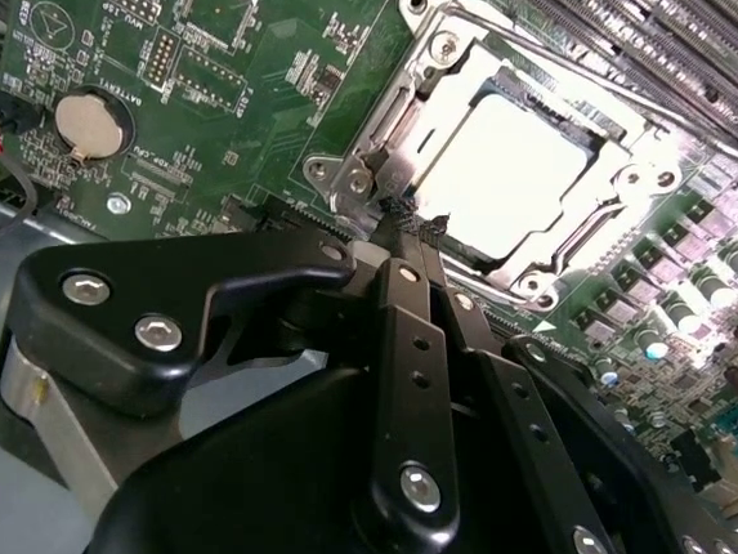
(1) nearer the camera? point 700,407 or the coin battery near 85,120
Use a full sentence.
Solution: Comparing how far point 700,407 and the coin battery near 85,120 are from the camera, the nearer is the coin battery near 85,120.
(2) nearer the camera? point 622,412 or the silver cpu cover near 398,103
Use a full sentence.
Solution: Comparing how far point 622,412 and the silver cpu cover near 398,103 are from the camera, the nearer is the silver cpu cover near 398,103.
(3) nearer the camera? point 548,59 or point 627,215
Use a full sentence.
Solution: Comparing how far point 548,59 and point 627,215 are from the camera, the nearer is point 548,59.
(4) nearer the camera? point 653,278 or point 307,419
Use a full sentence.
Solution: Comparing how far point 653,278 and point 307,419 are from the camera, the nearer is point 307,419.
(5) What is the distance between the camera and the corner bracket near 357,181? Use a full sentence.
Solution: From the viewpoint of this photo, the corner bracket near 357,181 is 0.158 m away.
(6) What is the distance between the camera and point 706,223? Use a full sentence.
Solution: Along the camera's viewing axis, point 706,223 is 0.161 m out.
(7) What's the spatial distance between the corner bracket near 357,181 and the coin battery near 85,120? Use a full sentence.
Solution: Measured in 3D, the distance from the corner bracket near 357,181 to the coin battery near 85,120 is 0.083 m.
